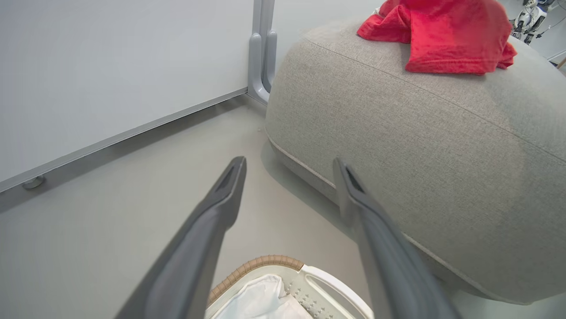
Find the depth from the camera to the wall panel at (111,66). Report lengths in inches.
15.0 inches
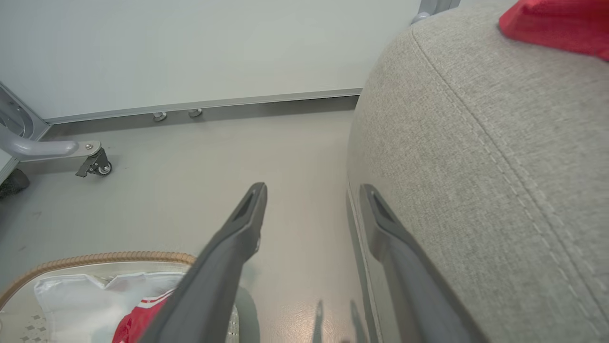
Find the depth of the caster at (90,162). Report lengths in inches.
20.5 inches
